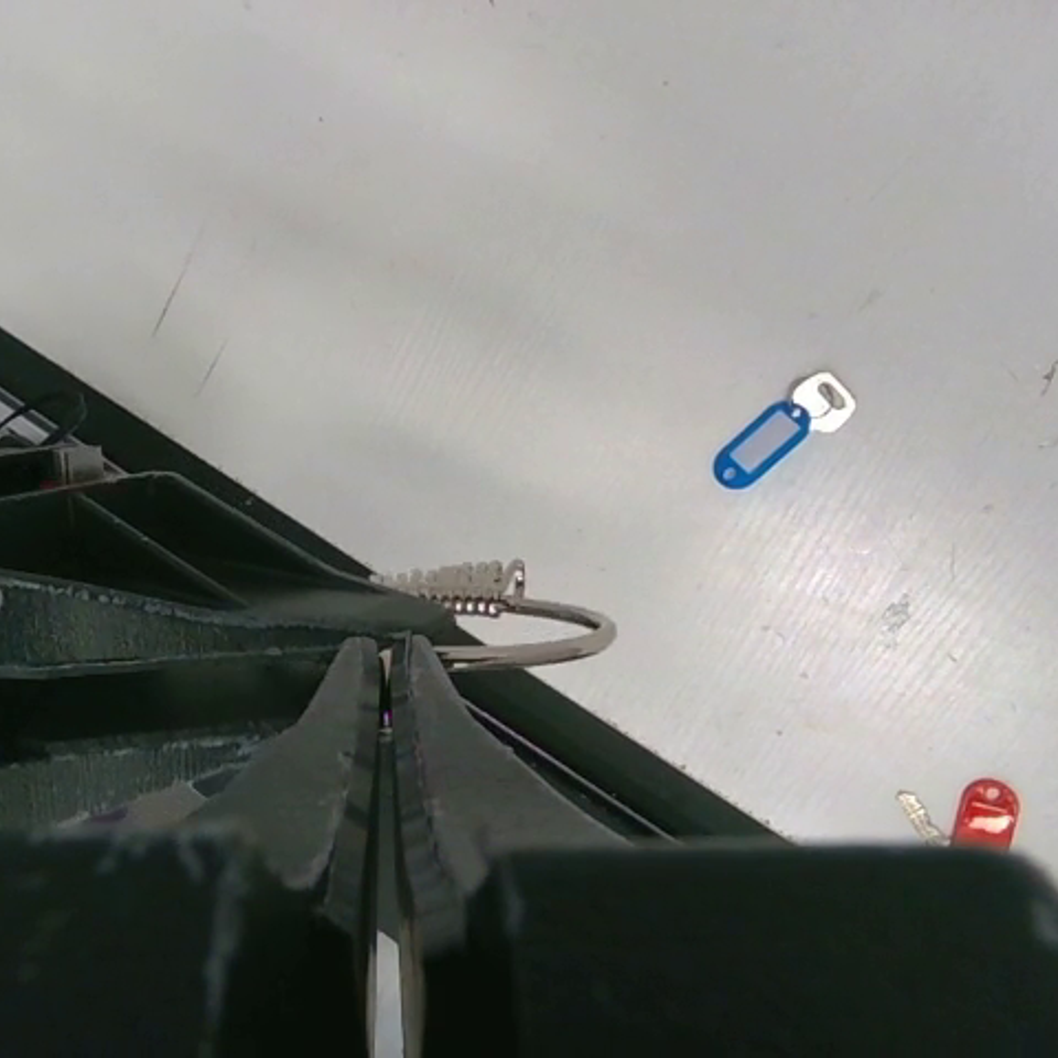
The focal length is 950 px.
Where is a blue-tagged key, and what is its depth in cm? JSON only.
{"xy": [816, 408], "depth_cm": 42.4}
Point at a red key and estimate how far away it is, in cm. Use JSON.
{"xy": [986, 805], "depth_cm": 41.6}
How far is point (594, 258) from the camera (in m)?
0.448
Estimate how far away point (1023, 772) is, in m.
0.412
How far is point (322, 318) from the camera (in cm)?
49.0
